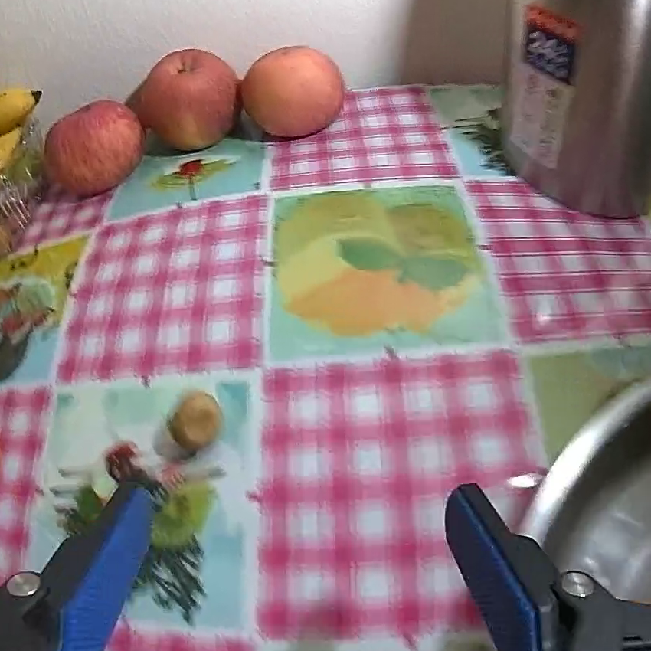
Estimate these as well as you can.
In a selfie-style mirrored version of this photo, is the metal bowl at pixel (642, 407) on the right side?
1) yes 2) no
2
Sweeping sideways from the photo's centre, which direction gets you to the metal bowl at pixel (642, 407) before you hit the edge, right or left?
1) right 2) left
1
